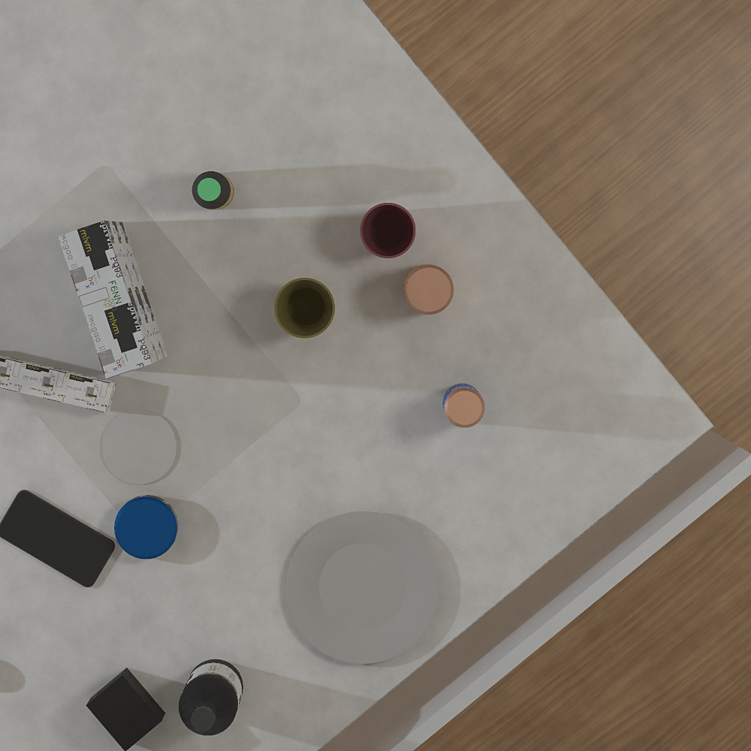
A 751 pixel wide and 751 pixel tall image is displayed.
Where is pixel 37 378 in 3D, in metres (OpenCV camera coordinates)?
(-0.454, 0.004, 4.238)

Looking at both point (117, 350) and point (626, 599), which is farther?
point (626, 599)

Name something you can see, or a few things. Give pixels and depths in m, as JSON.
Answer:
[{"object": "cup", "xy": [387, 230], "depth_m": 4.270}, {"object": "phone", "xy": [55, 538], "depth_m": 4.284}]

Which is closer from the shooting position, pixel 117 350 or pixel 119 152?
pixel 117 350

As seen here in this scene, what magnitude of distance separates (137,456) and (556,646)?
1163 millimetres

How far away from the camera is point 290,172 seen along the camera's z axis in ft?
14.012

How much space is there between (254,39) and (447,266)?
15.85 inches

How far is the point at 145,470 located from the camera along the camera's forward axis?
4284 mm

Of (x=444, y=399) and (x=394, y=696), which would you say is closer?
(x=444, y=399)

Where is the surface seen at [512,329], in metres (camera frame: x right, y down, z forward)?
(0.186, -0.063, 4.279)

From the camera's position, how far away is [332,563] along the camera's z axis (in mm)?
4289

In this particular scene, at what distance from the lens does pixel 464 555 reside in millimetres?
4292

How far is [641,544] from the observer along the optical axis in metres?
4.175

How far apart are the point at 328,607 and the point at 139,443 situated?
0.340 meters

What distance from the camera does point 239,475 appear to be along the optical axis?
4288 mm

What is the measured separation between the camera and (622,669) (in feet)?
17.087

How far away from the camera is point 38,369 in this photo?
4.238m

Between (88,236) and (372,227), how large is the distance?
0.458 metres
